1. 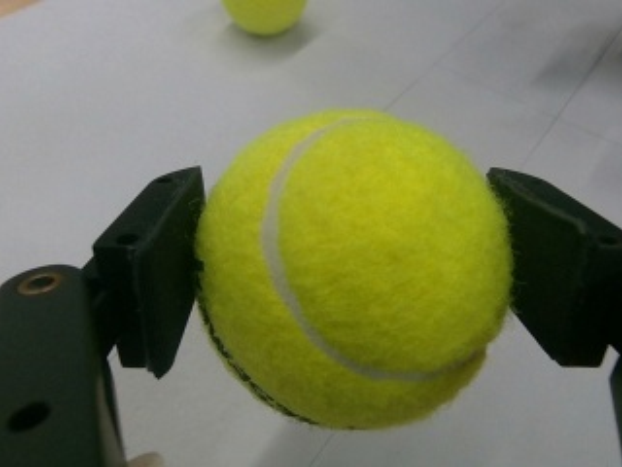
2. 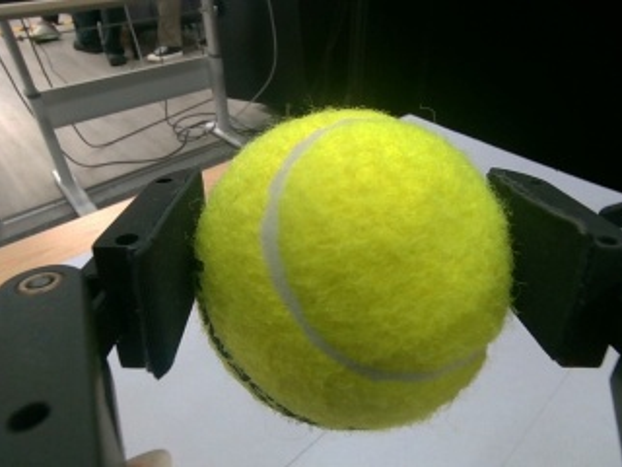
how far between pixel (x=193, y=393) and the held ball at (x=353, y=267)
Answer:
The distance is about 268 millimeters.
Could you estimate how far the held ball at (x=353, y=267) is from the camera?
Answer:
It's about 72 millimeters away.
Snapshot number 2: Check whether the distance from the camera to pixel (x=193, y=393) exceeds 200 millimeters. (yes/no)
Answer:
Yes
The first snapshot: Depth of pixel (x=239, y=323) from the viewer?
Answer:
Pixel (x=239, y=323) sits about 81 millimeters away.
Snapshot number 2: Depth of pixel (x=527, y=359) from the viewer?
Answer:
It's roughly 328 millimeters from the lens.
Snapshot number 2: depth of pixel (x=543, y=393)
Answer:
304 millimeters or so.
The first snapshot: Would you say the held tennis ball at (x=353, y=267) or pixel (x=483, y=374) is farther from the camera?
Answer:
Probably pixel (x=483, y=374).
